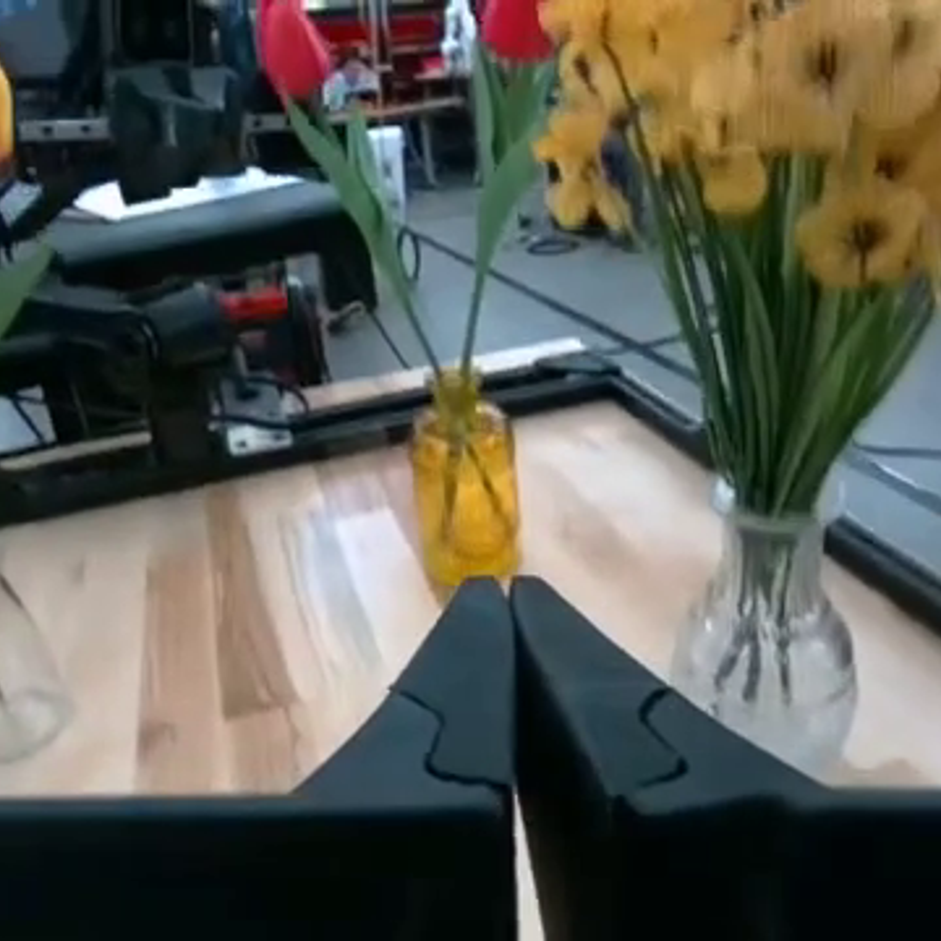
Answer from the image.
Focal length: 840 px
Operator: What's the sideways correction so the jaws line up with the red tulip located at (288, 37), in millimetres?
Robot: left: 77 millimetres
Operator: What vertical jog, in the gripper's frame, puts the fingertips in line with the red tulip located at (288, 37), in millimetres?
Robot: up: 110 millimetres
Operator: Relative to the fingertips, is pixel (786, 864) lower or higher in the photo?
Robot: lower
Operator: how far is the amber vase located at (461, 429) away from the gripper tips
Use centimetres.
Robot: 39.6 centimetres
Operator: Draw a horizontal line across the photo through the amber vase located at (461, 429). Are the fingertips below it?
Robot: yes
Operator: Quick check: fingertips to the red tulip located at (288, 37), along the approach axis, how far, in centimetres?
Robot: 35.0 centimetres
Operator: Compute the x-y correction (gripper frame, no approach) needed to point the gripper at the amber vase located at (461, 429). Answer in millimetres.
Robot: right: 9 millimetres and down: 96 millimetres
